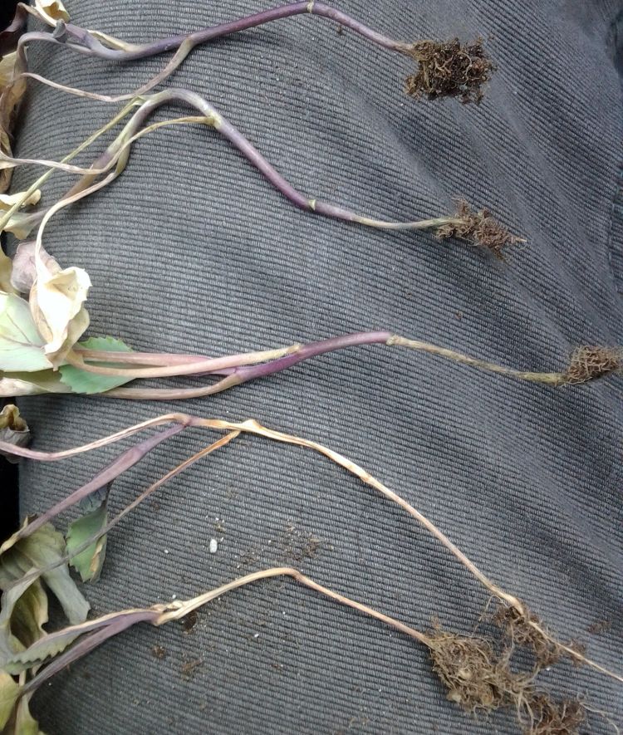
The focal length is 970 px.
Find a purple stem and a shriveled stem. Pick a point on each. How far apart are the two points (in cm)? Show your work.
Purple stem: at (243, 149), depth ≈ 24.2 cm
Shriveled stem: at (281, 364), depth ≈ 23.8 cm
Gap across the image ≈ 5.4 cm
Depth gap = 24.2 − 23.8 = 0.4 cm
Straight-line distance = √(gap across the image² + depth gap²) = √(5.4² + 0.4²) = 5.4 cm
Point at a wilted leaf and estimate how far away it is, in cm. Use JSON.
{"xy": [59, 307], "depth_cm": 22.1}
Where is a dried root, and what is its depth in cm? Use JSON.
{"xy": [477, 673], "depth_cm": 22.9}
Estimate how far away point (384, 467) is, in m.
0.242
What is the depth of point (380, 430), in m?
0.244
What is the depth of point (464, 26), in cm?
26.5
